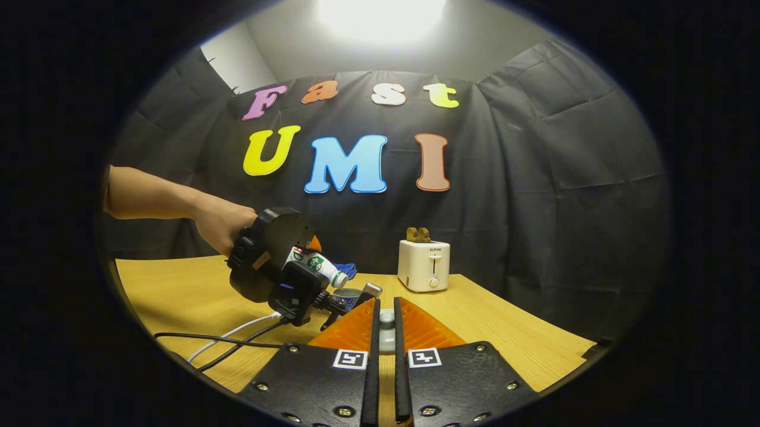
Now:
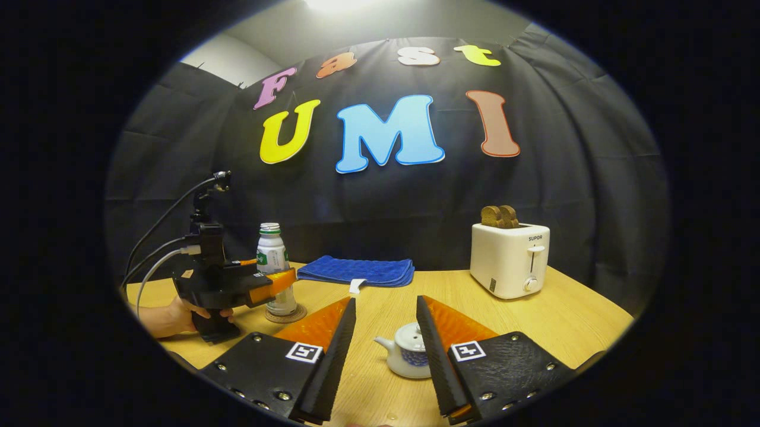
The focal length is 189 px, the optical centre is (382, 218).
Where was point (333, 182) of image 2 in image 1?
[301, 198]
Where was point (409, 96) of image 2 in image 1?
[369, 135]
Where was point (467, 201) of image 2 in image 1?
[401, 223]
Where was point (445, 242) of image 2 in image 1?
[380, 252]
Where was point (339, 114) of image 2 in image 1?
[313, 143]
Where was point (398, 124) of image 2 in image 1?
[356, 159]
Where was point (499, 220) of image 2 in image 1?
[416, 237]
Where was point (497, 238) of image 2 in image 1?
[410, 248]
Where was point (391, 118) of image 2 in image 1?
[352, 153]
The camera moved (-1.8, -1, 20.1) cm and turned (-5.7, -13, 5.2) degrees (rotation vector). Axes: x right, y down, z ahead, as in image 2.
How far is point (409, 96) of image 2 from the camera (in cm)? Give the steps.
Match in image 1: (369, 135)
Lens distortion: too large to triangulate
Depth by eye ≈ 56.2 cm
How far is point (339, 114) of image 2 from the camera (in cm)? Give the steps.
Match in image 1: (313, 143)
Lens distortion: too large to triangulate
Depth by eye ≈ 63.2 cm
